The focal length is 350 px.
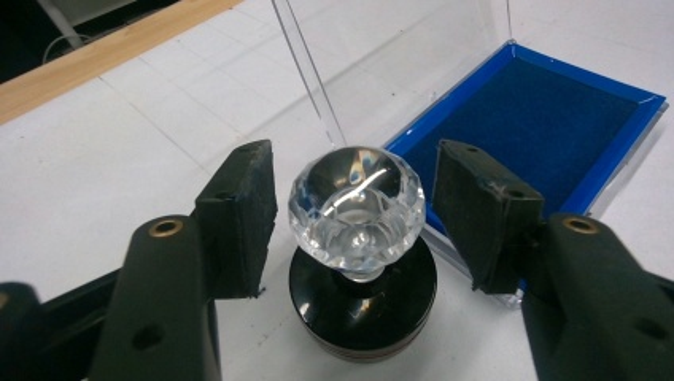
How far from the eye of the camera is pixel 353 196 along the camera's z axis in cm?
8.6

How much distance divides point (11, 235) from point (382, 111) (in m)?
0.205

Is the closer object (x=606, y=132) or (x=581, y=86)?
(x=606, y=132)

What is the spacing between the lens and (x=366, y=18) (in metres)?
0.268

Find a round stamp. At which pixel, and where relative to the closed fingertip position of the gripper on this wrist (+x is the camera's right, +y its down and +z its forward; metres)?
(361, 262), offset (0.001, 0.023, -0.021)

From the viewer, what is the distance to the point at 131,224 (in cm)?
17.1

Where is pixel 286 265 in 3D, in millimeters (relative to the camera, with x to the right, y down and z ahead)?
(-22, 33, 151)

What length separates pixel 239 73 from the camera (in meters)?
0.239

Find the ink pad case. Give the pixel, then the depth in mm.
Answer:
[611, 170], 149 mm

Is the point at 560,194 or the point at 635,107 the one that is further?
the point at 635,107

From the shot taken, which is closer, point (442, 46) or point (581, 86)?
point (581, 86)

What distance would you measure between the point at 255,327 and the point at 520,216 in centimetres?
10.7

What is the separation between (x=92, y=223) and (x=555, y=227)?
0.649 ft

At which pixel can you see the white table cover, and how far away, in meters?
[120,135], 0.212 meters

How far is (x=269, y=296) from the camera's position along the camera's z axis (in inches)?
5.65

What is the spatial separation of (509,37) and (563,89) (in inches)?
3.07

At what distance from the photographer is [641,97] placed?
0.564 ft

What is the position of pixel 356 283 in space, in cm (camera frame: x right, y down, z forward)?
(0.6, 2.8, 10.4)

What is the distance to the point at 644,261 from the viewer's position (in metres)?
0.139

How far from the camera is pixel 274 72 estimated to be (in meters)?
0.237
